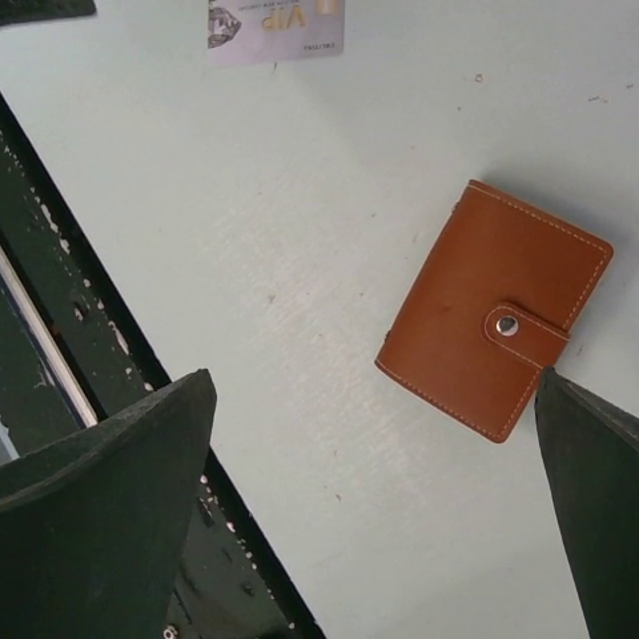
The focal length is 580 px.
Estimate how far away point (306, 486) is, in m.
0.33
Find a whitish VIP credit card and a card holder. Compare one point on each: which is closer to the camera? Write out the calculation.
Whitish VIP credit card: pixel (262, 29), depth ≈ 32.4 cm
Card holder: pixel (513, 269), depth ≈ 26.3 cm
Depths: 26.3 < 32.4
Closer: card holder
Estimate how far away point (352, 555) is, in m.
0.32
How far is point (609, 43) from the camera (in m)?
0.27
